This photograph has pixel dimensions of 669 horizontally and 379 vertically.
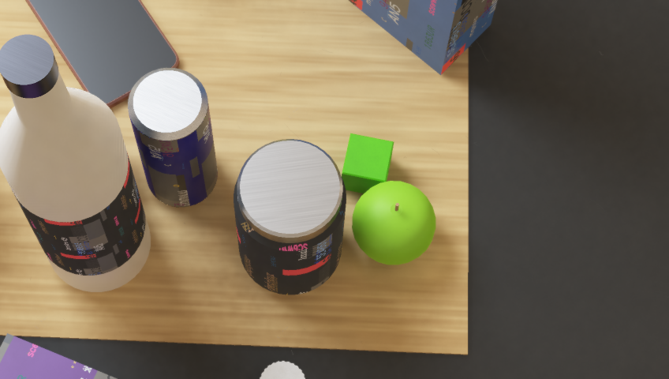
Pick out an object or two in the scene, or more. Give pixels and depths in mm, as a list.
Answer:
- bottle [70, 172]: 830 mm
- block [366, 163]: 1024 mm

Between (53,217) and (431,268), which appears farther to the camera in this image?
(431,268)

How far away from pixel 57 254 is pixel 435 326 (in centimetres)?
27.4

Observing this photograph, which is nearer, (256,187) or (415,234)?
(256,187)

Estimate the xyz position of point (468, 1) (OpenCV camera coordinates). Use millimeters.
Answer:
(95, -134, 1000)

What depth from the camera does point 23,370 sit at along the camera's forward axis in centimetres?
98.1

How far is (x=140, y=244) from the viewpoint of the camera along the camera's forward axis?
3.253 feet

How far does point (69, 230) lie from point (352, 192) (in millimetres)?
242

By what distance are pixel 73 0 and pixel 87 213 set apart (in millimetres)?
278

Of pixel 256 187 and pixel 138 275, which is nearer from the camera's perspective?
pixel 256 187

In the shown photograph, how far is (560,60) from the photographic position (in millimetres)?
1097

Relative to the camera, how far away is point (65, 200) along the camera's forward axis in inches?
33.22

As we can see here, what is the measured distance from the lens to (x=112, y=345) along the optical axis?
1006mm

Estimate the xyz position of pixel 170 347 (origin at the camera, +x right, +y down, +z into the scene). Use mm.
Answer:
(-117, 113, 1006)

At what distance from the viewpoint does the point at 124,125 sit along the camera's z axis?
1.06 metres

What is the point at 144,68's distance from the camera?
1.07m

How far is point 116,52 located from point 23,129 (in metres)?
0.28

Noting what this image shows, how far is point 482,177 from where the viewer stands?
41.72 inches
